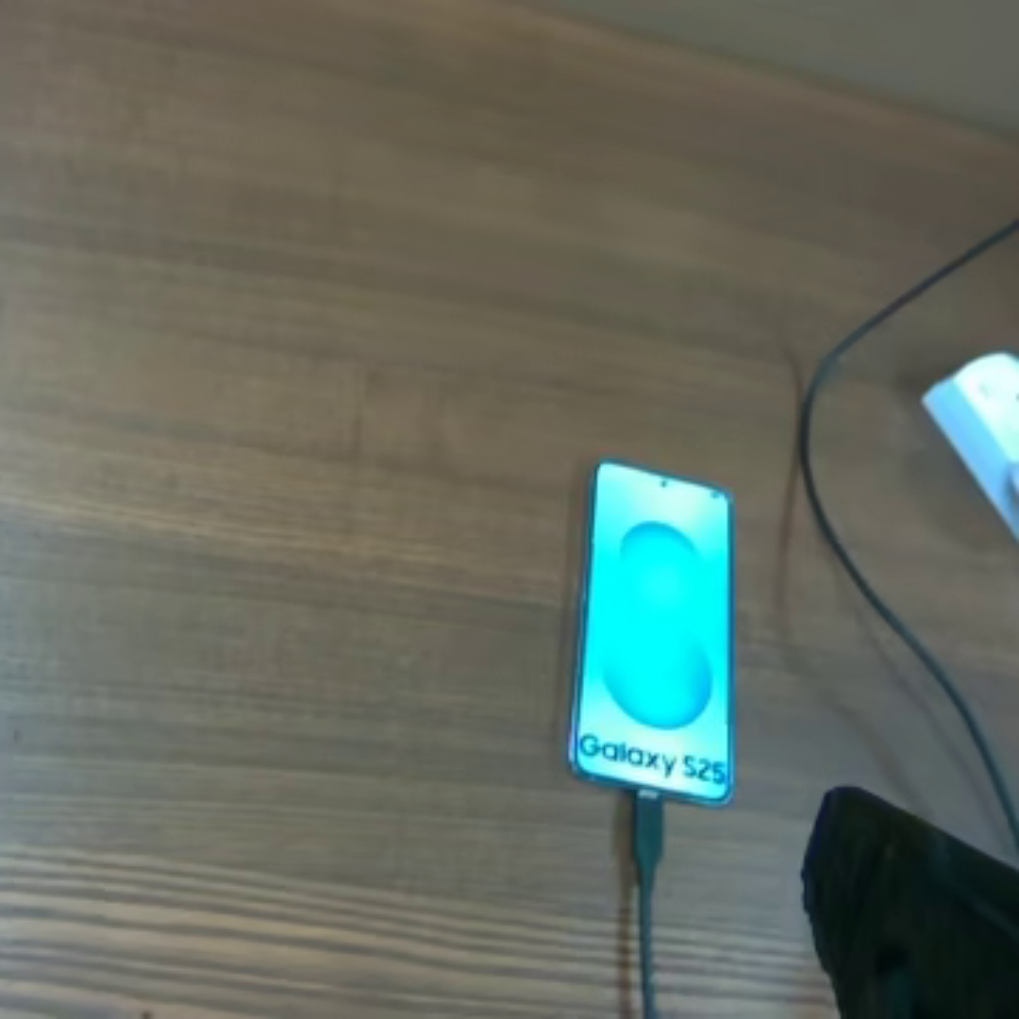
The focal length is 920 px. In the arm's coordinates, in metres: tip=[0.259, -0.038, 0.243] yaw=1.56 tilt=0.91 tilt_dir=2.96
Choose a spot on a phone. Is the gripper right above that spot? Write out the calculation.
Phone: pixel (652, 618)
Spot straight below the gripper: (214, 907)
Error right in the picture ≈ 0.180 m
Error up in the picture ≈ 0.118 m
Picture right, in the arm's axes = (cos(yaw), sin(yaw)) = (cos(1.56), sin(1.56)) = (0.011, 1.000)
Picture up, in the arm's axes = (-sin(yaw), cos(yaw)) = (-1.000, 0.011)
Move = error right × picture right + error up × picture up = 0.180 × (0.011, 1.000) + 0.118 × (-1.000, 0.011) = (-0.116, 0.181) m
Goal = tip + move = (0.259, -0.038) + (-0.116, 0.181) = (0.143, 0.143) m
Length of the move = √((-0.116)² + 0.181²) = 0.215 m
Lined up (within 0.02 m)? 0.215 ≥ 0.02, so no
